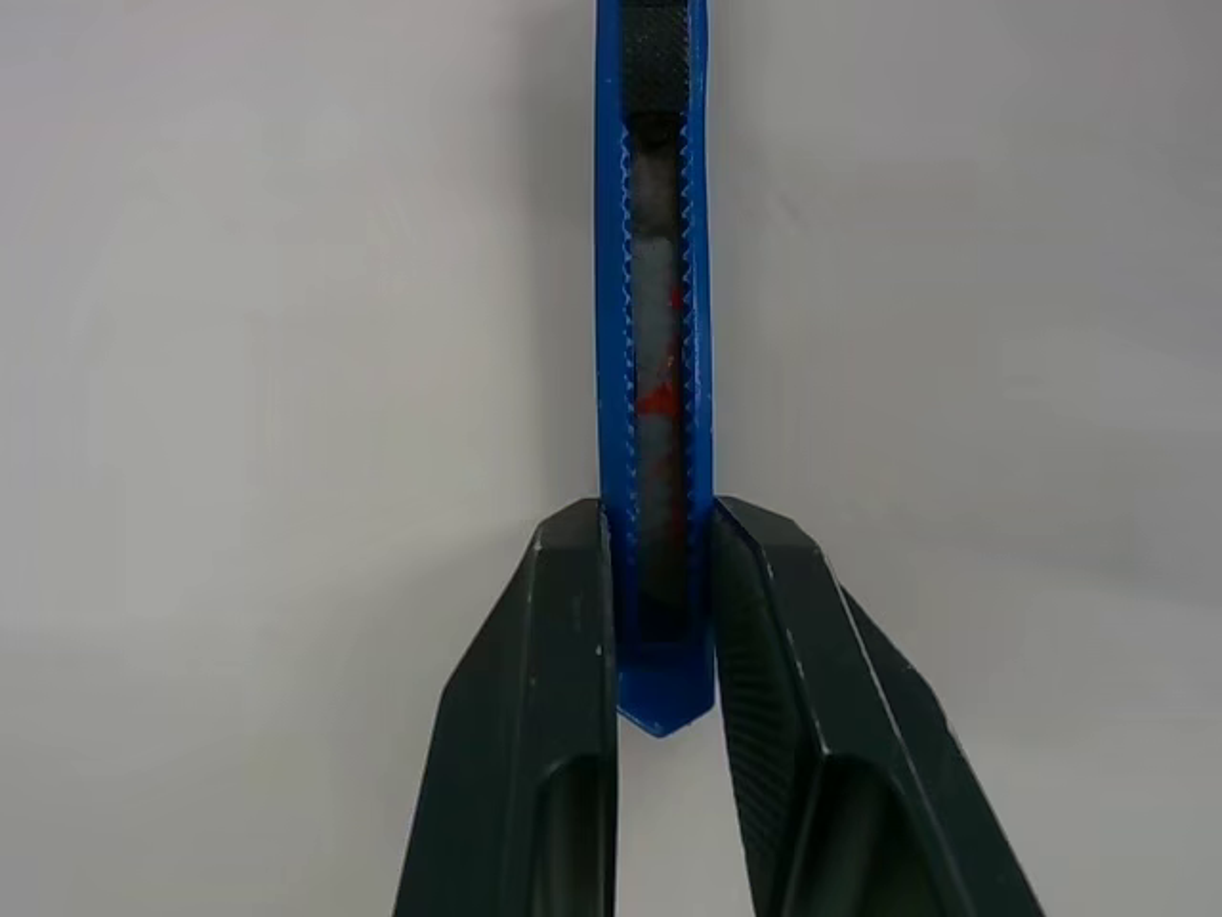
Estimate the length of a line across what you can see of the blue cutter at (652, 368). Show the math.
True size: about 1.4 cm
Edge pixels: (596, 369), (710, 367)
Size in the image = sqrt((710 - 596)^2 + (369 - 367)^2) = 114 px
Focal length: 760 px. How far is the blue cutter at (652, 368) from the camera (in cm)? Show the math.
Depth = focal length * true size / size in the image = 760 * 1.4 / 114 = 9.3 cm
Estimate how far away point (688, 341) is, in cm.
9.4
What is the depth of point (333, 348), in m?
0.11
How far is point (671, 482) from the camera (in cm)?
9.4
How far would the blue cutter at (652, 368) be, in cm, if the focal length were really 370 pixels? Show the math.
Depth = focal length * true size / size in the image = 370 * 1.4 / 114 = 4.5 cm
